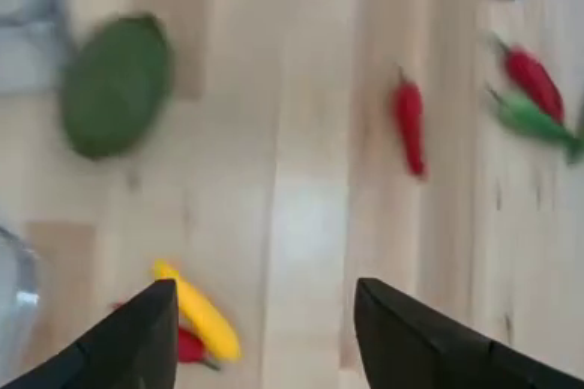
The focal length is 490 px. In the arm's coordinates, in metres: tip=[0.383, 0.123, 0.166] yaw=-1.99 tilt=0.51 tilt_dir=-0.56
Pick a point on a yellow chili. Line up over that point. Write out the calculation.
Yellow chili: at (195, 314)
Spot straight below the gripper: (218, 296)
Error right in the picture ≈ -0.013 m
Error up in the picture ≈ -0.009 m
Picture right, in the arm's axes = (cos(yaw), sin(yaw)) = (cos(-1.99), sin(-1.99)) = (-0.407, -0.913)
Picture up, in the arm's axes = (-sin(yaw), cos(yaw)) = (0.913, -0.407)
Move = error right × picture right + error up × picture up = -0.013 × (-0.407, -0.913) + (-0.009) × (0.913, -0.407) = (-0.003, 0.016) m
Target = tip + move = (0.383, 0.123) + (-0.003, 0.016) = (0.380, 0.139) m
Distance to move = √((-0.003)² + 0.016²) = 0.016 m
Lined up to begin with (within 0.02 m)? 0.016 < 0.02, so yes
